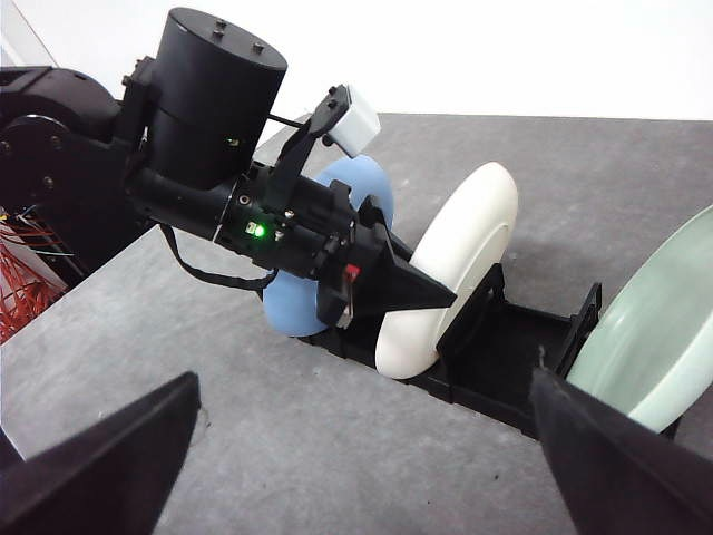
Which of these two is further from the camera: the white plate at pixel (451, 268), the blue plate at pixel (292, 307)? Return JSON.

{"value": "blue plate"}

How far back from the lens is the spot at pixel (437, 77) (centimetres)? Return JSON.

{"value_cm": 84.8}

Can you tell how far the spot at pixel (389, 339) is from the camera (centimetres)? Return JSON.

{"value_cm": 38.0}

quick check: the spot at pixel (61, 151) or the spot at pixel (625, 77) closer to cam? Return JSON.

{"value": "spot at pixel (61, 151)"}

which is nearer, the spot at pixel (172, 183) or the spot at pixel (538, 93)
Return JSON.

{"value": "spot at pixel (172, 183)"}

How far is the blue plate at pixel (292, 307) located from the white plate at pixel (451, 268) (centimetres)? Return JSON.

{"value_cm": 17.8}

How far is the spot at pixel (538, 93) located from the spot at pixel (423, 342) (centimetres)? Return JSON.

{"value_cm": 53.1}

I need the actual distance from the spot at pixel (625, 77) to the spot at pixel (61, 151), not the on-screen one. Use centimetres. Return JSON.

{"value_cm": 65.5}

